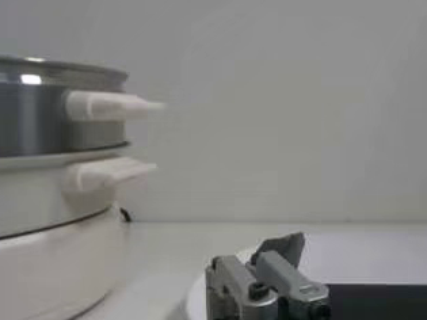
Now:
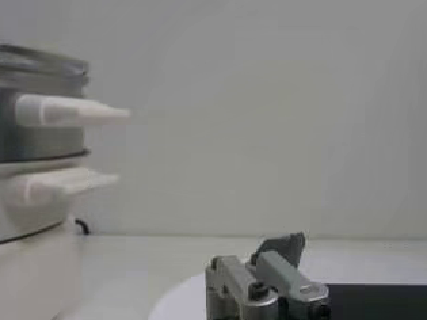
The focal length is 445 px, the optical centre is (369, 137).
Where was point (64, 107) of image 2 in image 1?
[108, 102]
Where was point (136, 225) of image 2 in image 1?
[171, 211]
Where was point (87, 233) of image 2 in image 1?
[129, 221]
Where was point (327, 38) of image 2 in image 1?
[347, 26]
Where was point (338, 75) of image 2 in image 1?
[359, 62]
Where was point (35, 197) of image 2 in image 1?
[87, 184]
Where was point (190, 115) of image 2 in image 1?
[218, 105]
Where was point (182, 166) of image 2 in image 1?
[212, 154]
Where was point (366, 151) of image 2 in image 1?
[388, 135]
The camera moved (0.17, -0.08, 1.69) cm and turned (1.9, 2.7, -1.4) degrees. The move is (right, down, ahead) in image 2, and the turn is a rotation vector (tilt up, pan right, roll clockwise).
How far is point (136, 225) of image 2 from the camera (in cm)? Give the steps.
Same point in image 1: (171, 211)
Lens distortion: small
Corrected for the turn = (171, 211) rotated by (-1.9, -2.7, 1.4) degrees = (142, 223)
Disparity in x = 142 − 136 = 6 px, too small to triangulate
Depth by eye ≈ 67.7 cm
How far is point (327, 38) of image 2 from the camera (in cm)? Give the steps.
Same point in image 1: (347, 26)
Lens distortion: small
Corrected for the turn = (347, 26) rotated by (-1.9, -2.7, 1.4) degrees = (329, 40)
Disparity in x = 329 − 327 = 2 px, too small to triangulate
Depth by eye ≈ 70.1 cm
